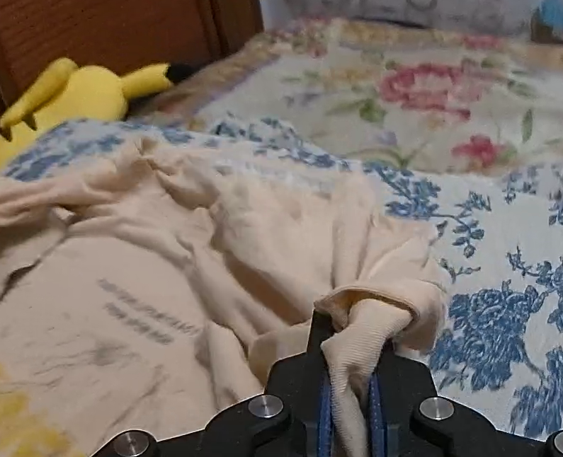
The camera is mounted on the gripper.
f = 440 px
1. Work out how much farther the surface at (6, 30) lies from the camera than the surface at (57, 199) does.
44.7 centimeters
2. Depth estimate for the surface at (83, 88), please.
81.2 centimeters
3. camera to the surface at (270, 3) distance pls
213.1 centimeters
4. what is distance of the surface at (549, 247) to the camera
22.2 centimeters
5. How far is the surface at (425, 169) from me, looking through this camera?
72.5 centimeters
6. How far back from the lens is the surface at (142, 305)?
25.6 centimeters
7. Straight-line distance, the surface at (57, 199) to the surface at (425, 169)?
60.1 centimeters
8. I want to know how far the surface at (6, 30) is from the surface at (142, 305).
87.2 centimeters
